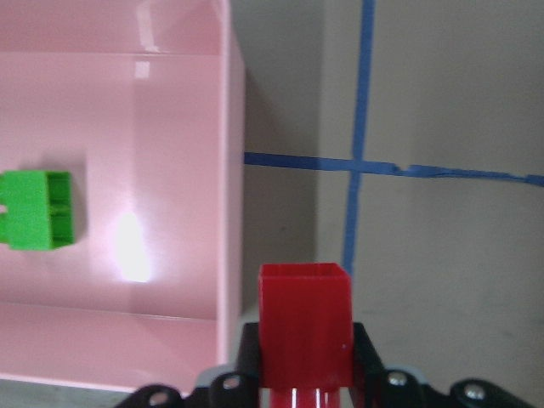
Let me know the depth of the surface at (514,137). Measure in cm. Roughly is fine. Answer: About 30 cm from the camera.
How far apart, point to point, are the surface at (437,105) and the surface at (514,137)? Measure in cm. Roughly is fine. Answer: Estimated: 6 cm.
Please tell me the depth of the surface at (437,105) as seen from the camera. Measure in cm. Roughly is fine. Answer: 31 cm.
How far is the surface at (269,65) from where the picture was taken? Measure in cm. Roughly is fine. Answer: Somewhere near 32 cm.
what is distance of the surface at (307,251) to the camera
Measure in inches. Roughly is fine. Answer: I'd say 13 in.
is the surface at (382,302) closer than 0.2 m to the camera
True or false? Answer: false
